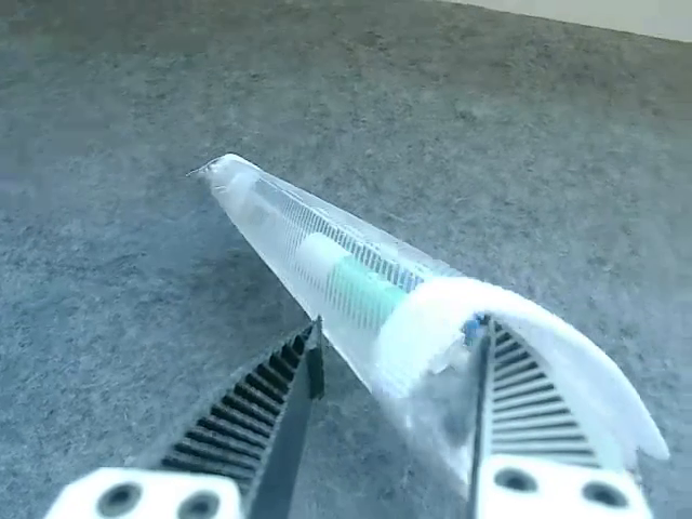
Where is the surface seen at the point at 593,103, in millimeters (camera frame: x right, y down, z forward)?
(190, -119, 377)

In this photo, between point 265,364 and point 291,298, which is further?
point 291,298

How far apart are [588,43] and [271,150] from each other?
28.4 cm

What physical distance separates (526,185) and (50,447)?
0.320 meters

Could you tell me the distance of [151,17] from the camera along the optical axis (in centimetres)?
36.5

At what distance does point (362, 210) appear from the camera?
31.6cm

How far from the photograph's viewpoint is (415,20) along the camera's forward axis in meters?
0.392

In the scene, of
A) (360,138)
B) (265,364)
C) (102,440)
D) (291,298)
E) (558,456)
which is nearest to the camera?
(558,456)

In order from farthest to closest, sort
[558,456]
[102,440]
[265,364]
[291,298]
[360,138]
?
[360,138], [291,298], [102,440], [265,364], [558,456]

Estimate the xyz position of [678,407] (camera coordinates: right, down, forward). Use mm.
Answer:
(193, 87, 284)

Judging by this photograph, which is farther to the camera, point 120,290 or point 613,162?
point 613,162

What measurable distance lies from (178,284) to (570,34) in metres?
0.370

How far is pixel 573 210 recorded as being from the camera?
33.3 cm

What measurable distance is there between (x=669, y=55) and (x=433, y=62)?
21.3 centimetres

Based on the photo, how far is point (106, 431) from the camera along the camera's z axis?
0.817 feet

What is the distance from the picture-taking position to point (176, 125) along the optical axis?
327 mm

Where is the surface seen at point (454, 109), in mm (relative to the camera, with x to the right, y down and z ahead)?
(79, -108, 357)

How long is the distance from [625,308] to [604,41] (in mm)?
241

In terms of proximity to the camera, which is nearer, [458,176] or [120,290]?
[120,290]

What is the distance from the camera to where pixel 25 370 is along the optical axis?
0.256 meters

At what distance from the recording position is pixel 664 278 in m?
0.320

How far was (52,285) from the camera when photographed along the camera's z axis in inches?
10.87

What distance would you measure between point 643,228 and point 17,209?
0.401m
